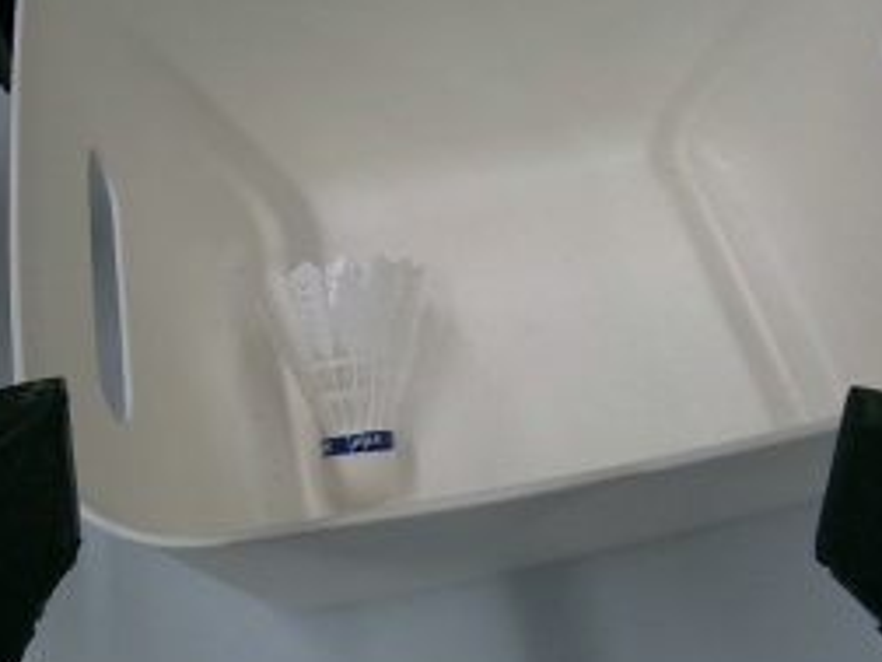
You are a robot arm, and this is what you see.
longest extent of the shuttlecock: 3 inches
